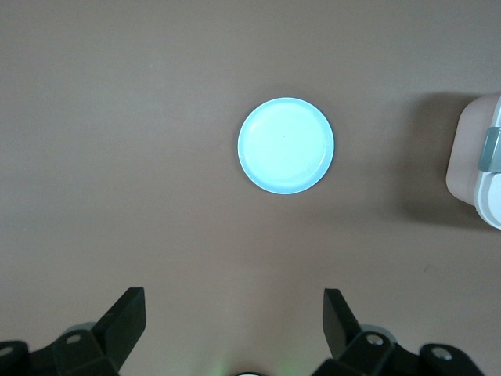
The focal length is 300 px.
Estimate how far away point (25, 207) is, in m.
0.669
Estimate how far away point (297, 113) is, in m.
0.588
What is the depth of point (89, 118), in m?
0.622
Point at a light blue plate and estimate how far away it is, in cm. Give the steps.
Position in the image: (286, 139)
Edges: (238, 146), (333, 146)
Span in the image = 333 - 238 = 95 px
Physical span ≈ 18.6 cm
Depth = focal length * physical span / span in the image = 300 * 18.6 / 95 = 58.7 cm
